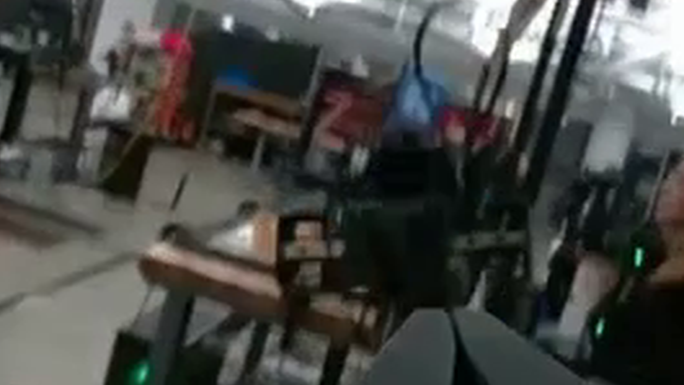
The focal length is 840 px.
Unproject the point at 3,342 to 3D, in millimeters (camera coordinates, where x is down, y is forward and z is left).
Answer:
(566, 3209, 1269)

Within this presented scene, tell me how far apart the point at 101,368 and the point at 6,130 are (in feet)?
8.991

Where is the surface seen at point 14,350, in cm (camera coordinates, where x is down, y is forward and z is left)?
(58.6, 315.8, 121.1)

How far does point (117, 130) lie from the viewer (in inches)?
216.29

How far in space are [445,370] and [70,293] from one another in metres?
4.088

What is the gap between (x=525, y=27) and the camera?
14.948 ft

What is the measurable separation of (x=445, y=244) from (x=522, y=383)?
520 millimetres

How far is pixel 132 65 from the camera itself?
543.5 cm

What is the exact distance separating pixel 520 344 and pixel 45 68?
5662 millimetres

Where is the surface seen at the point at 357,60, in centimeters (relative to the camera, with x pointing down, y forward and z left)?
(-82.9, 530.1, -10.7)

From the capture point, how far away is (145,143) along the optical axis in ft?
18.160

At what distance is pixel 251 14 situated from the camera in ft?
17.655

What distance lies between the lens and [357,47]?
529.2cm

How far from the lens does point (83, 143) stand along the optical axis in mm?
5533

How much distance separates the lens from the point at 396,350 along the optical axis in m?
0.090

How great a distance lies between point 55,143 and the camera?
217.10 inches
